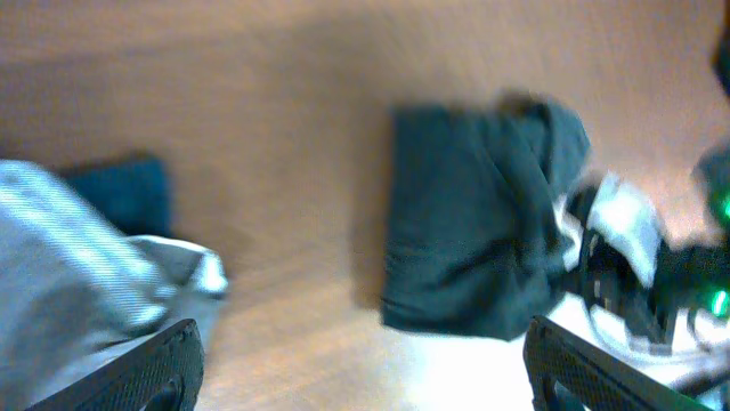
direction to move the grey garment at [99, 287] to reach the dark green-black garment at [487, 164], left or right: right
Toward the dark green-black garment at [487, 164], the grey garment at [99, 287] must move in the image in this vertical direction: up.
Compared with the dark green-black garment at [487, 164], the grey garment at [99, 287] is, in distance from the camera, closer.
